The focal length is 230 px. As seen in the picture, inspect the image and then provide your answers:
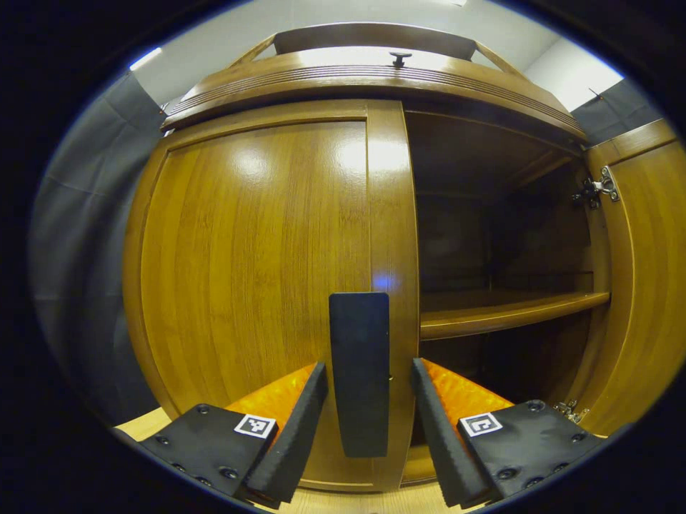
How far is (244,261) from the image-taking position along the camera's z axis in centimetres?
15.9

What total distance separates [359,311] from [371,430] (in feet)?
0.296

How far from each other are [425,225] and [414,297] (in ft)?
1.309

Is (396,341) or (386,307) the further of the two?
(396,341)

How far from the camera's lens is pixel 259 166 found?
0.167m

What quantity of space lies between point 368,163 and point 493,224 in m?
0.461

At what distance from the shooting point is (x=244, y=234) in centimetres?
16.1

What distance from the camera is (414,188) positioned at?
0.158 metres

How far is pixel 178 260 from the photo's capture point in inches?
6.34

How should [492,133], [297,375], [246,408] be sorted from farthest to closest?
1. [492,133]
2. [297,375]
3. [246,408]

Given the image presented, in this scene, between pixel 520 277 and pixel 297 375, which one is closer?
pixel 297 375

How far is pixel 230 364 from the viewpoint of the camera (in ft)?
0.495

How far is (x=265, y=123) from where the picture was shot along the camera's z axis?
17.1 cm

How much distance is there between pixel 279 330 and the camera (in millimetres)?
152

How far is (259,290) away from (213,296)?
4.2cm

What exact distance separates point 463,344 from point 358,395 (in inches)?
20.23

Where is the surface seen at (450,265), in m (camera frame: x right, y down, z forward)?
(0.255, 0.024, 0.499)

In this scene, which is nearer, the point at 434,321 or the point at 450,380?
the point at 450,380

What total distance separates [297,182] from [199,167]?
107mm

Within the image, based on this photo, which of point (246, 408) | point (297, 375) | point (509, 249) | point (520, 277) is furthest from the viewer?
point (509, 249)

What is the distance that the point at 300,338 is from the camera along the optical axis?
5.93 inches

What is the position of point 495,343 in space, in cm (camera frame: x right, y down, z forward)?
(37.5, 24.7, 44.0)

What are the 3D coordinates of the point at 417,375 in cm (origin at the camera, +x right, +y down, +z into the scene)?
(4.3, 8.1, 11.6)
